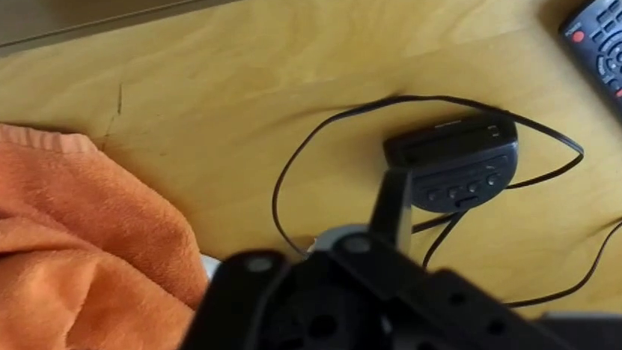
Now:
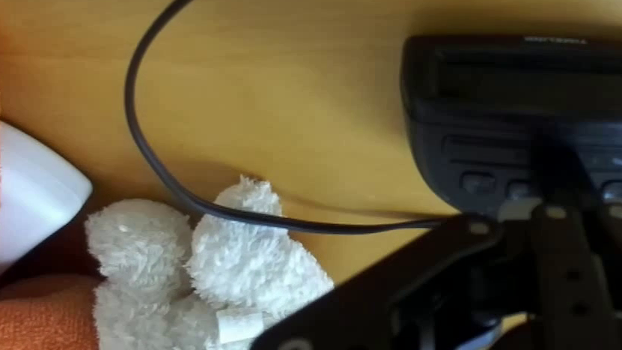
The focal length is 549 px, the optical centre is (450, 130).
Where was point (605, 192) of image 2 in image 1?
[489, 181]
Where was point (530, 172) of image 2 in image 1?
[454, 182]
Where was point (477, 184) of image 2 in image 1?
[434, 195]
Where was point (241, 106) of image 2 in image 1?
[309, 202]
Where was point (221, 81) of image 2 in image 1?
[297, 193]
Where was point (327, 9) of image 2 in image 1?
[342, 145]
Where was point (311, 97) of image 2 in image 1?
[342, 187]
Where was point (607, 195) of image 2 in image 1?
[490, 183]
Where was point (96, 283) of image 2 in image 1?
hidden
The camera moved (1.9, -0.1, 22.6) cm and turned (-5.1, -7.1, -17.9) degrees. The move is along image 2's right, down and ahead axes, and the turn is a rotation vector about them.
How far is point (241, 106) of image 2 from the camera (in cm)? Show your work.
In image 1: (309, 202)
Lens distortion: small
With the camera's turn undone = (309, 202) rotated by (5.1, 7.1, 17.9) degrees = (372, 117)
Shift in x = 372 - 241 = 131 px
Pixels from centre = 372 - 450 = -78 px
Depth = (focal length * move right - pixels from centre * move ahead) / shift = (549 * 1.9 - (-78) * 22.6) / 131 = (1043.1 - (-1762.8)) / 131 = 2805.9 / 131 = 21.4 cm
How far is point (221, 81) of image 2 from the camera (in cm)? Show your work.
In image 1: (297, 193)
Lens distortion: small
With the camera's turn undone = (297, 193) rotated by (5.1, 7.1, 17.9) degrees = (363, 105)
Shift in x = 363 - 221 = 142 px
Pixels from centre = 363 - 450 = -87 px
Depth = (focal length * move right - pixels from centre * move ahead) / shift = (549 * 1.9 - (-87) * 22.6) / 142 = (1043.1 - (-1966.2)) / 142 = 3009.3 / 142 = 21.2 cm
